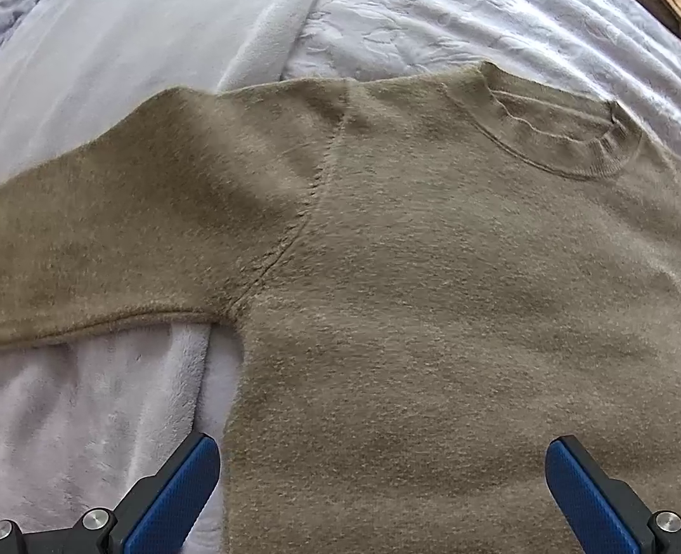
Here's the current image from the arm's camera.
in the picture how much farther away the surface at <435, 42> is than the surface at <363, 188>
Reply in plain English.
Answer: Roughly 3.7 centimetres farther from the camera.
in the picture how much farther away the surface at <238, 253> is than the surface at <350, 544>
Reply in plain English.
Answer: Roughly 5.7 centimetres farther from the camera.
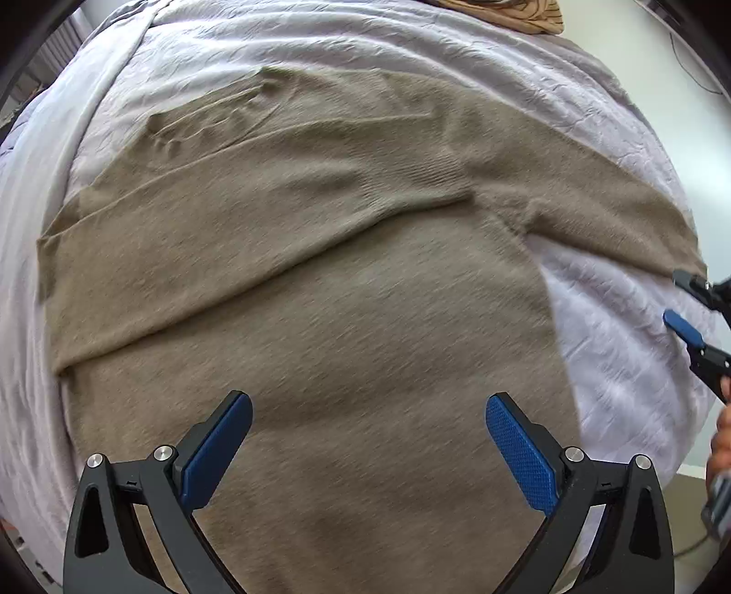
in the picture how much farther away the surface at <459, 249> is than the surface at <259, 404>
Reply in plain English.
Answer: Roughly 4.0 centimetres farther from the camera.
